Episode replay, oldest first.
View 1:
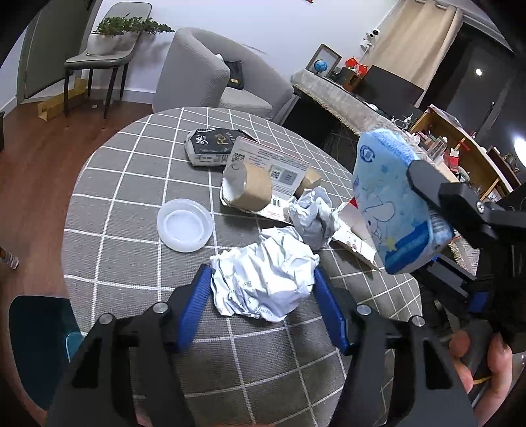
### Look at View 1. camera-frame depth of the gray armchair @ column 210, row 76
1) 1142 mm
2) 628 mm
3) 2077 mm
2)

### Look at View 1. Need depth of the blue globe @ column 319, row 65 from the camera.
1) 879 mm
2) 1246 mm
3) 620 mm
2)

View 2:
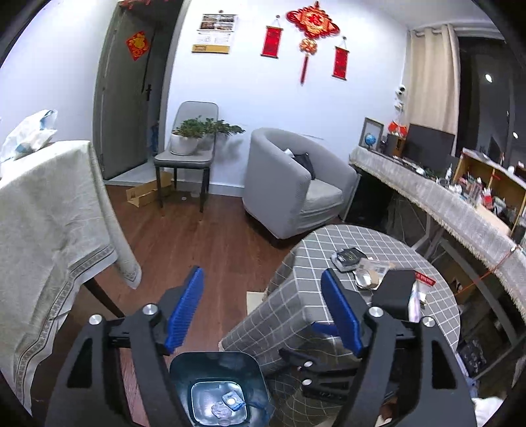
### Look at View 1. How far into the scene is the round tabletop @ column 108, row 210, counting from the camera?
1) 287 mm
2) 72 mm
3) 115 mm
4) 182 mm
3)

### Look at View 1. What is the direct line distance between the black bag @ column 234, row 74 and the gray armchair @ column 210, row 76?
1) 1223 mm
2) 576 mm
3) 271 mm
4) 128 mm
2)

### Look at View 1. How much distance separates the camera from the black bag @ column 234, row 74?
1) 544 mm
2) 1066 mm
2)

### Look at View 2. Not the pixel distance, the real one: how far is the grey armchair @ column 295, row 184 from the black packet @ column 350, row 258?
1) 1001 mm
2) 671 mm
2)

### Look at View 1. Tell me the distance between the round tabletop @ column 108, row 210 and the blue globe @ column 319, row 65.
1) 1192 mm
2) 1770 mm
2)

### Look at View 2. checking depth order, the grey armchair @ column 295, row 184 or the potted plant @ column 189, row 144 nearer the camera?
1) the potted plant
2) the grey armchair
2)

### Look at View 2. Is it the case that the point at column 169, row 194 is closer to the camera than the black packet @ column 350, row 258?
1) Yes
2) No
2)

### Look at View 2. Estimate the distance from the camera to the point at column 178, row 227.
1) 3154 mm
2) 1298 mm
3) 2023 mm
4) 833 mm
2)

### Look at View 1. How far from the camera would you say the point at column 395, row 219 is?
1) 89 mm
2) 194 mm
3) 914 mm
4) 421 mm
1)

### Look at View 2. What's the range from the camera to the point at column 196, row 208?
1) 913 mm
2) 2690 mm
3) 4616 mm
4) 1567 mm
4)

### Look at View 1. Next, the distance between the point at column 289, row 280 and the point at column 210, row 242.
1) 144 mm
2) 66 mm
2)

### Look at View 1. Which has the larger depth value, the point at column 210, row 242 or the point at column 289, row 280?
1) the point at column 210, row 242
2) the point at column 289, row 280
1)

